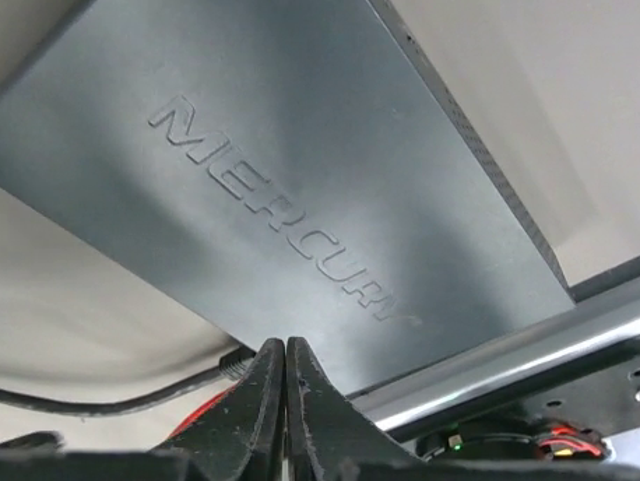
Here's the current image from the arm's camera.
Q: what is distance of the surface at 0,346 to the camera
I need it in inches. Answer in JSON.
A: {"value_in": 9.0}
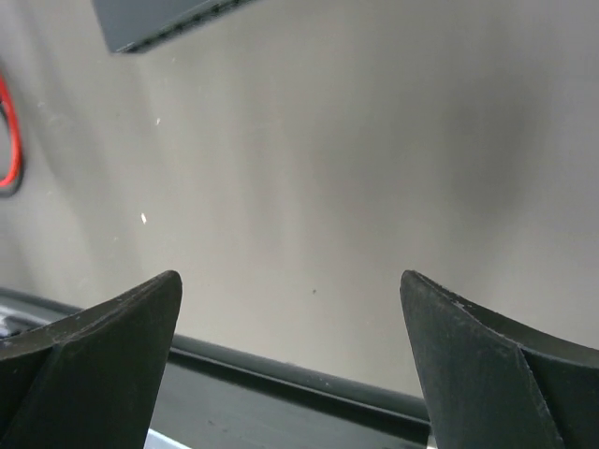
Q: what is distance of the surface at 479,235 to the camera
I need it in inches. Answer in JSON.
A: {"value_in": 7.0}
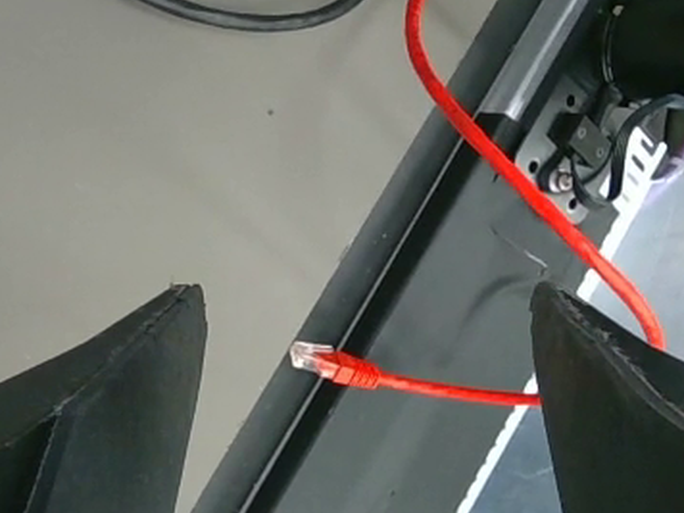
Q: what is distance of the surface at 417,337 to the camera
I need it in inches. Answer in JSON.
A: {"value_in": 14.9}
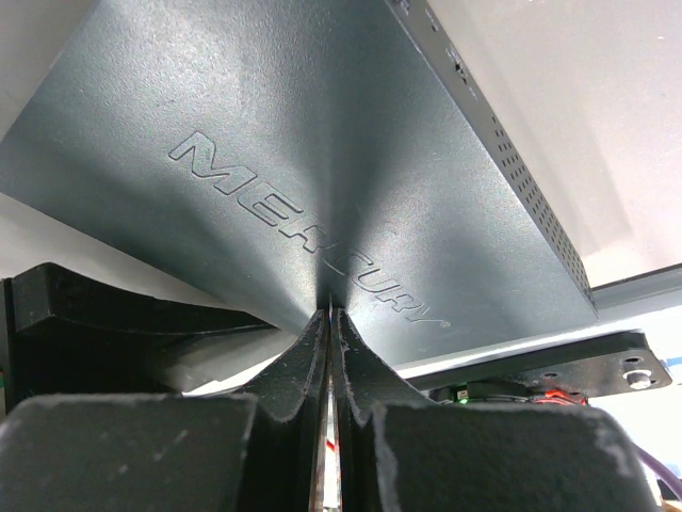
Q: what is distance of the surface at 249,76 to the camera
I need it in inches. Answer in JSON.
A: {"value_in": 2.9}
